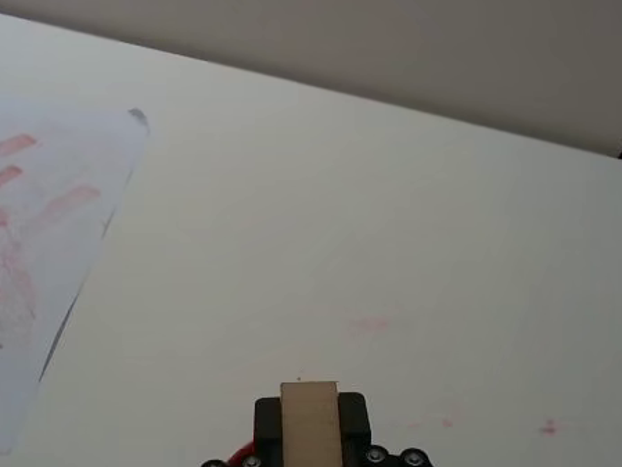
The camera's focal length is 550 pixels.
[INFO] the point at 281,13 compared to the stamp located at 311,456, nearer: stamp located at 311,456
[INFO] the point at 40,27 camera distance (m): 0.370
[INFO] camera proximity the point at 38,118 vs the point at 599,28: point at 38,118
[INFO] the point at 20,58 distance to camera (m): 0.342
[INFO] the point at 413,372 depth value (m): 0.250
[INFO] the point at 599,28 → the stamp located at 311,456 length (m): 0.339
